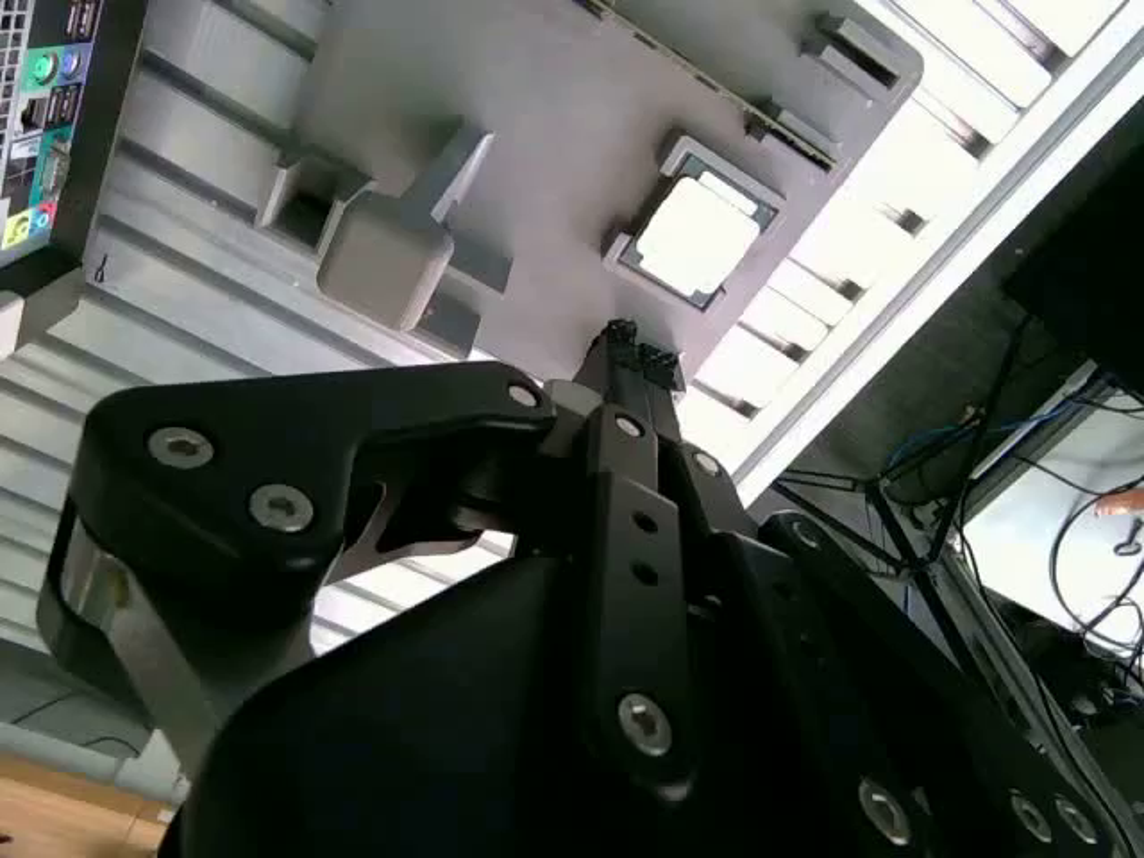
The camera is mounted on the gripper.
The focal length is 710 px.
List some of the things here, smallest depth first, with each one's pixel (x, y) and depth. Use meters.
- black computer monitor: [67, 65], 0.268 m
- gray plastic board: [580, 111], 0.296 m

